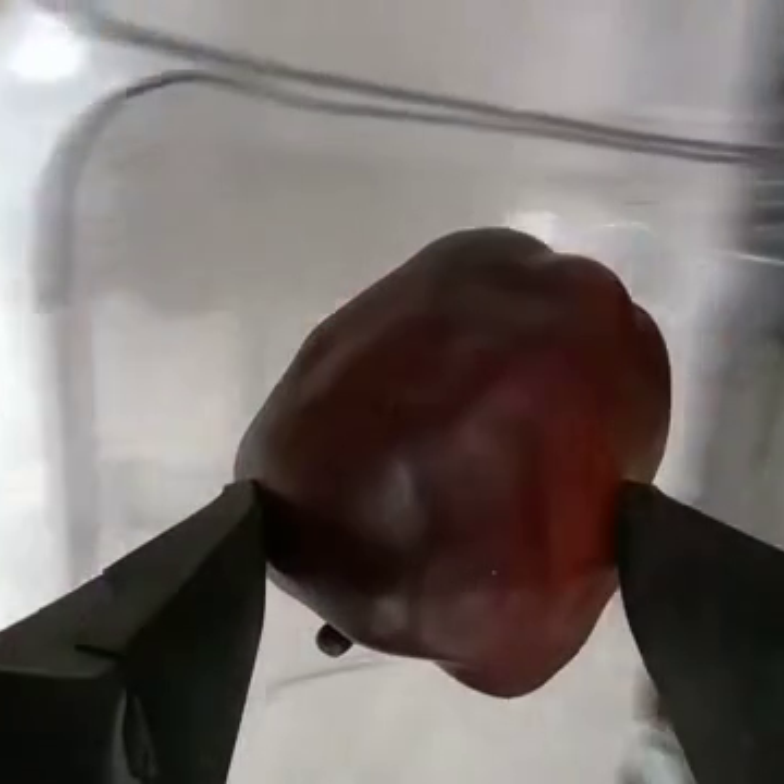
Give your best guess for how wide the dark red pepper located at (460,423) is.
Maybe 2.0 in.
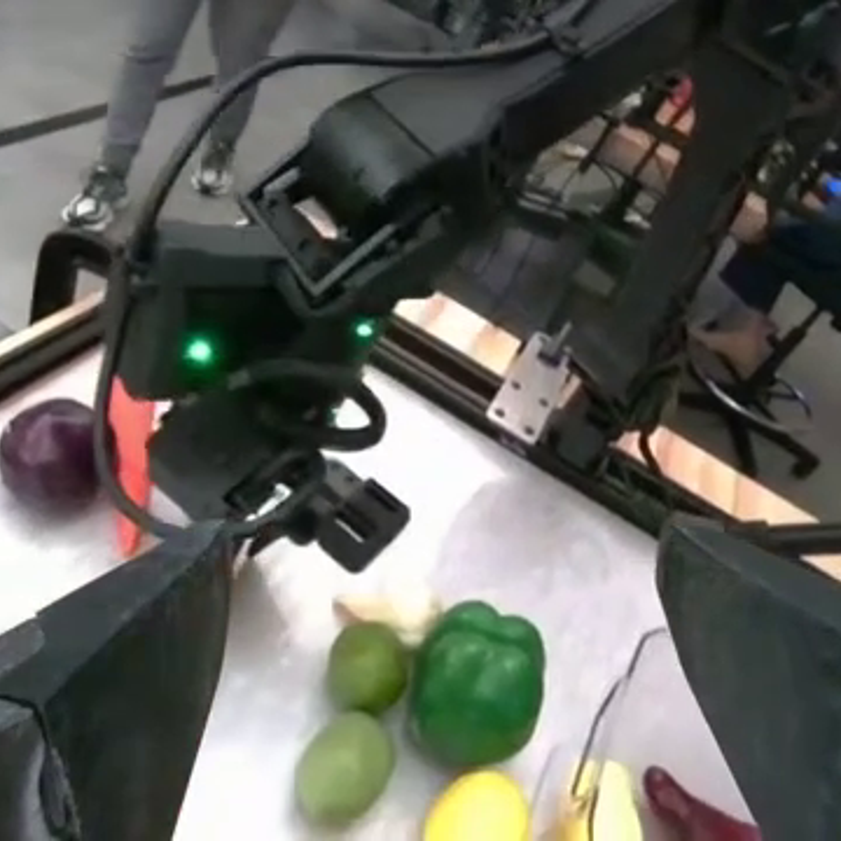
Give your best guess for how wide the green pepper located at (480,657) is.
Maybe 2.8 in.
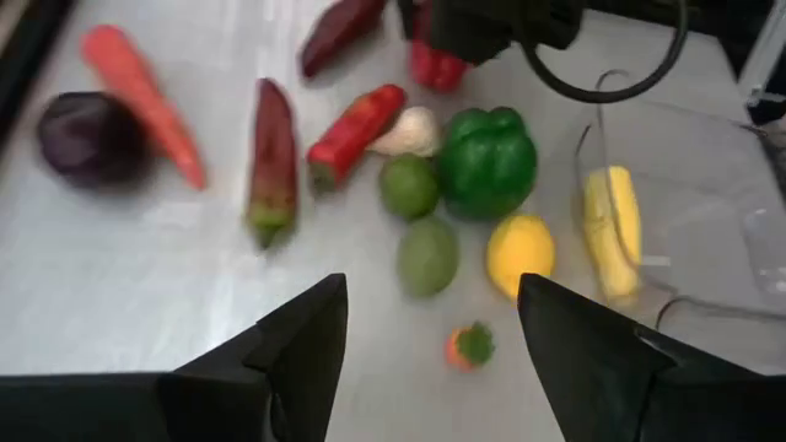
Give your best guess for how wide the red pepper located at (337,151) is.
Maybe 1.2 in.
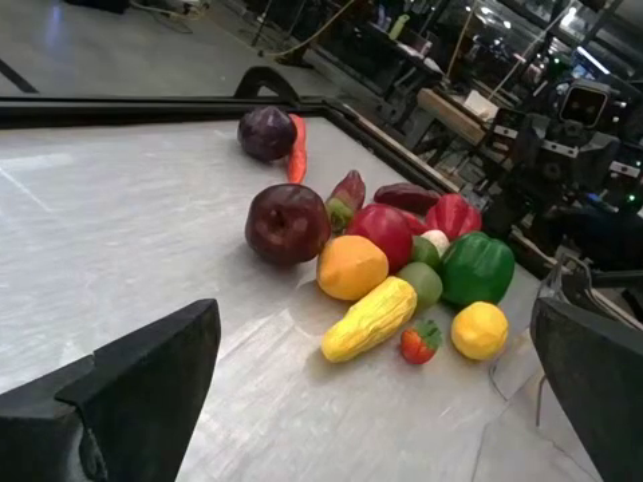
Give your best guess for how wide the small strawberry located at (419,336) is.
Maybe 1.4 in.
